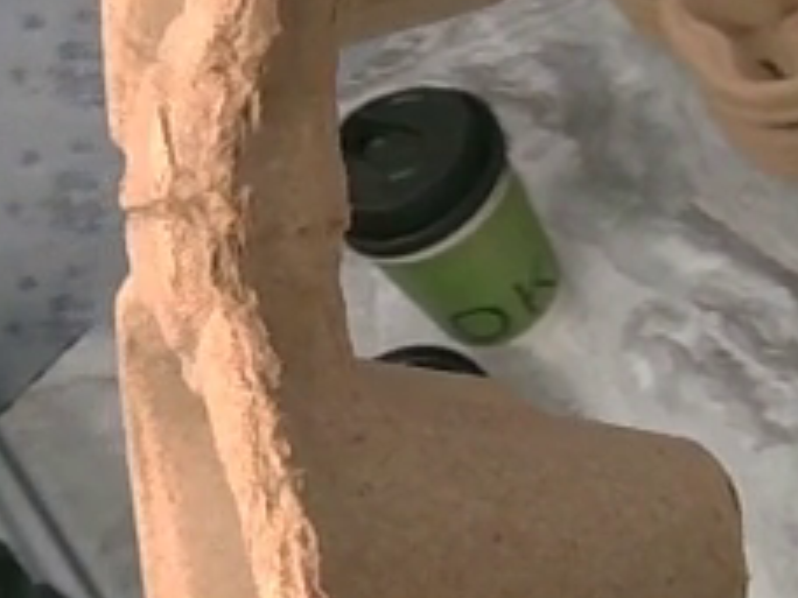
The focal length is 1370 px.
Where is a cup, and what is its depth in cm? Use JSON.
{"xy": [442, 218], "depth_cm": 57.9}
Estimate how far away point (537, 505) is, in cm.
10.9
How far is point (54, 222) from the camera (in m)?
0.883
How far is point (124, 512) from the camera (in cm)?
73.5
